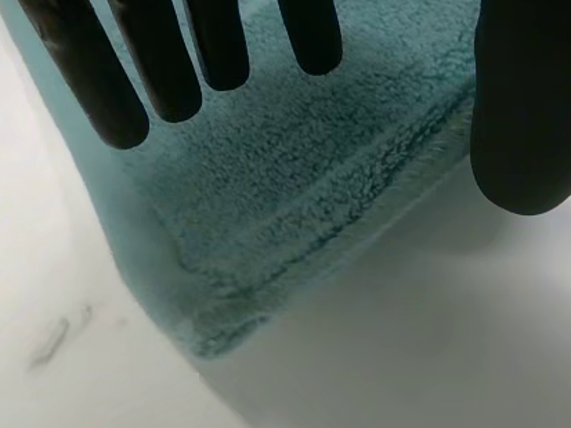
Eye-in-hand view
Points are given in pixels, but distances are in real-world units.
* **point [535, 308] to point [564, 267] dist:** 1.3 cm
* **farthest of point [6, 71] and point [231, 227]:** point [6, 71]
* **point [159, 169] depth estimate:** 18.9 cm
* **point [94, 180] z distance from camera:** 21.0 cm
* **dist point [24, 119] to point [159, 169]:** 13.2 cm
* **point-to-point distance point [94, 180]–point [6, 71]:** 17.2 cm
* **camera depth of point [535, 308]:** 12.6 cm
